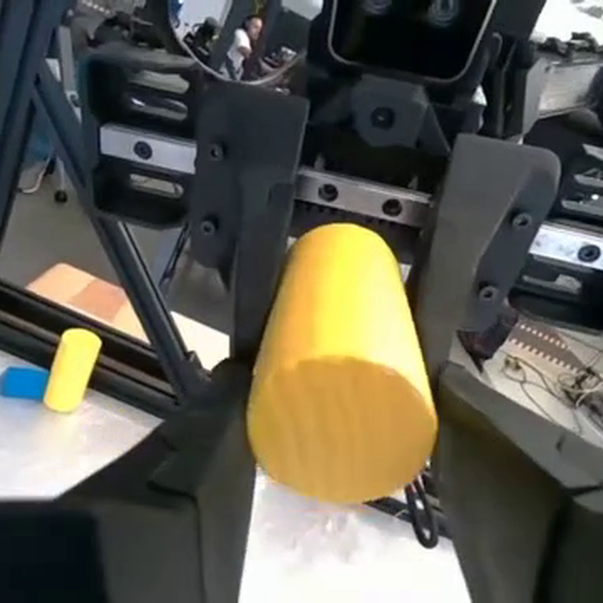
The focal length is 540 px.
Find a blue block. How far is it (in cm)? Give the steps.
Pixel: (22, 382)
Edge pixels: (1, 380), (46, 385)
Apparent size = √((46 - 1)² + (385 - 380)²) = 45 px
True size ≈ 3.2 cm
Depth = focal length × true size / apparent size = 540 × 3.2 / 45 = 38.4 cm
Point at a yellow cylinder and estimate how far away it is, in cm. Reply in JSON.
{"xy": [342, 419], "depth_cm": 8.4}
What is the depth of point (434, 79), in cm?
16.6
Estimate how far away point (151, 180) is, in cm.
18.9
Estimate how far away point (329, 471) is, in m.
0.088
